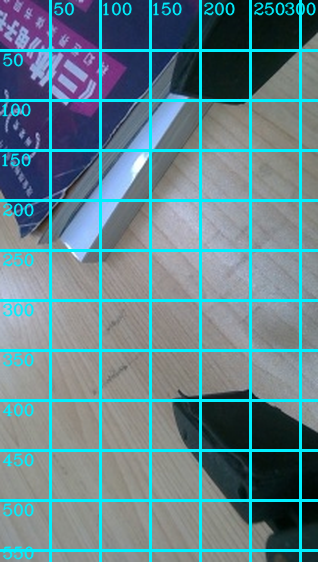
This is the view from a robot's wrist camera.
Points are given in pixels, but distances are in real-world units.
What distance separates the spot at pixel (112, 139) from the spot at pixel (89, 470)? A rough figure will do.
Around 7 inches.

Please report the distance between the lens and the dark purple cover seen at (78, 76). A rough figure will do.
The depth is 5 inches.

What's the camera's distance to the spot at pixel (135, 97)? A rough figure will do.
It's roughly 5 inches from the lens.

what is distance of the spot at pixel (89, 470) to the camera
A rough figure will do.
7 inches.

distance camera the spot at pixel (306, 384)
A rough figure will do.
Its depth is about 5 inches.

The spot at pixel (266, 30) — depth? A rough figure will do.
Estimated at 3 inches.

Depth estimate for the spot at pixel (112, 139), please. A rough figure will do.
It's 5 inches away.

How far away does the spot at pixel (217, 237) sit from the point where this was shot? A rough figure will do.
Estimated at 5 inches.

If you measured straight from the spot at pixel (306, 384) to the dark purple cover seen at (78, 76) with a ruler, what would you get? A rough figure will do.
It's about 6 inches.

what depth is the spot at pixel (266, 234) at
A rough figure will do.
Roughly 5 inches from the viewpoint.

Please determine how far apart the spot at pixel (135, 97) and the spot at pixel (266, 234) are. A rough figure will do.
Close to 3 inches.

